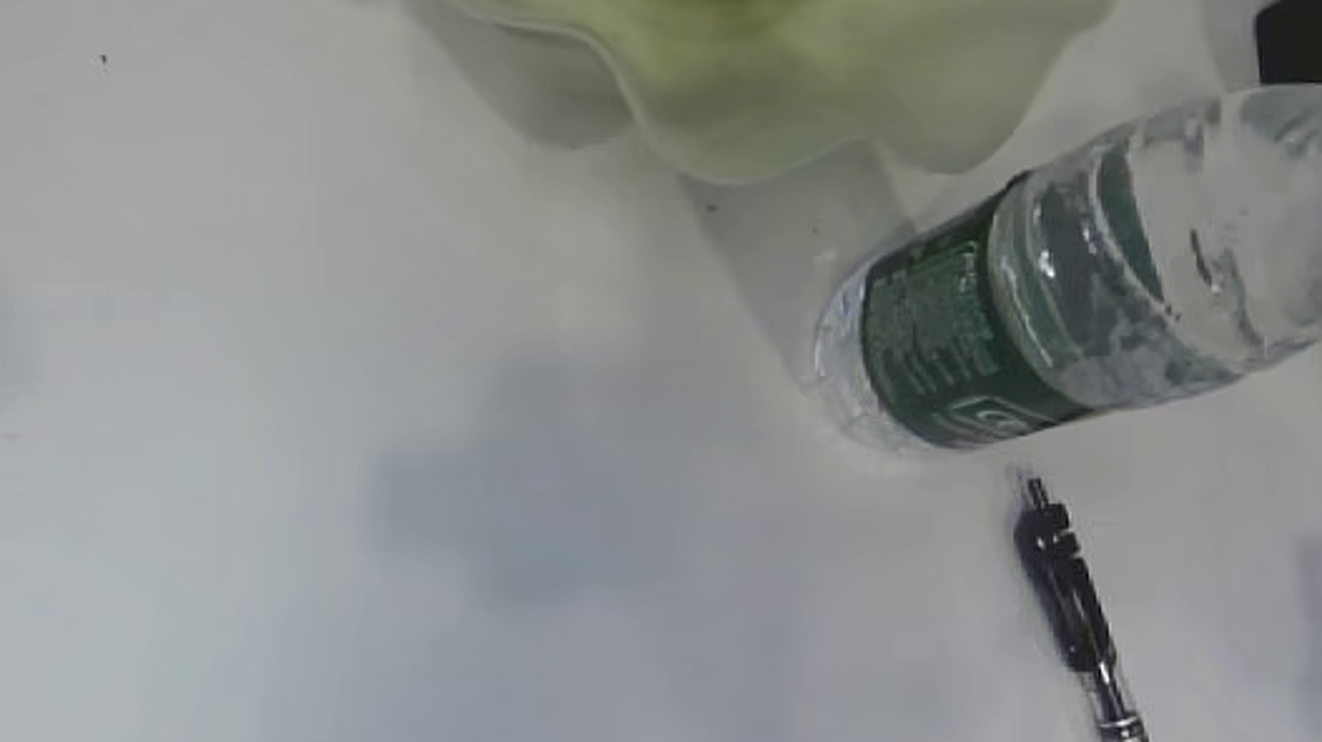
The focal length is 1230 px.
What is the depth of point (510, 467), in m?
0.321
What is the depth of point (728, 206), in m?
0.351
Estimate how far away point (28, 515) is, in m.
0.283
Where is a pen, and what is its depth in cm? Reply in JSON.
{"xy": [1047, 545], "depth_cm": 36.5}
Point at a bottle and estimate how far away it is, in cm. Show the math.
Pixel: (1147, 269)
Opposite edges: (1049, 166), (1129, 406)
Apparent size = √((1129 − 1049)² + (406 − 166)²) = 253 px
True size ≈ 5.6 cm
Distance = focal length × true size ÷ apparent size = 1230 × 5.6 ÷ 253 = 27.2 cm
